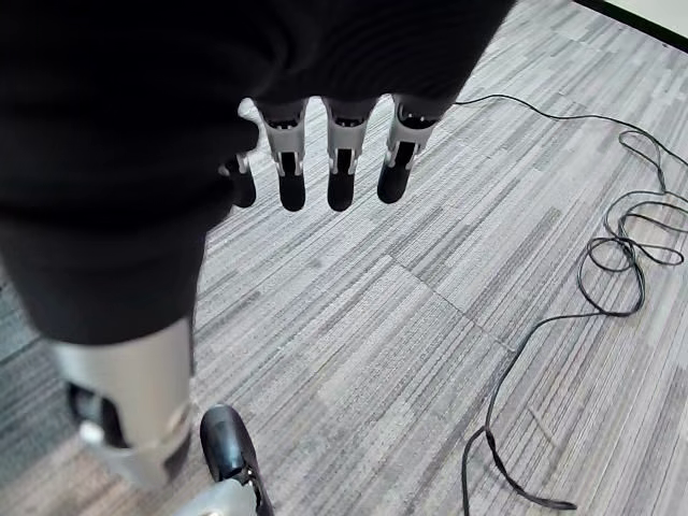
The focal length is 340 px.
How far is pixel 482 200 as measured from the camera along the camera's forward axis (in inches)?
32.06

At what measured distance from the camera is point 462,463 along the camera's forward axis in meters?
0.529

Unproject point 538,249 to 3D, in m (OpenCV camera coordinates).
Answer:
(0.448, -0.061, 0.751)

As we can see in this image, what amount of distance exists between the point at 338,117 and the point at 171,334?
0.098 m

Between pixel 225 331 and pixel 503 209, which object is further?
pixel 503 209

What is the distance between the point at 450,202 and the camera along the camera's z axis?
0.805 m

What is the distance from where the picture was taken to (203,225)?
0.104m

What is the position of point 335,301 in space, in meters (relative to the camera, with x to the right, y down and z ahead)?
(-0.001, 0.046, 0.642)

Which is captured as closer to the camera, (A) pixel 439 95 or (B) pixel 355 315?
(A) pixel 439 95

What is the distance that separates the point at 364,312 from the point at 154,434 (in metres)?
0.511

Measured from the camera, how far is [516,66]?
3.588ft

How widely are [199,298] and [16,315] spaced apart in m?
0.307

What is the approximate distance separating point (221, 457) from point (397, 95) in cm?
52.9

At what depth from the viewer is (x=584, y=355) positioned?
631 millimetres

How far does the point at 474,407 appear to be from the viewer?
0.568 meters

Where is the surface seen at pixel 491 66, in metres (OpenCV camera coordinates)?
(0.500, -0.681, 1.087)

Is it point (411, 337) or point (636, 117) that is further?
point (636, 117)

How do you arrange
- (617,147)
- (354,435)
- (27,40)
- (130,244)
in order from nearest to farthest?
(27,40) < (130,244) < (354,435) < (617,147)

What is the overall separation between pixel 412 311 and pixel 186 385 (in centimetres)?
54.6

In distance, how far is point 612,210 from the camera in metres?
0.823

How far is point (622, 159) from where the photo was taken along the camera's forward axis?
90.9 centimetres

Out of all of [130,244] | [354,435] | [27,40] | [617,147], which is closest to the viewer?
[27,40]

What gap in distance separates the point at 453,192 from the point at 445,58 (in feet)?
2.653
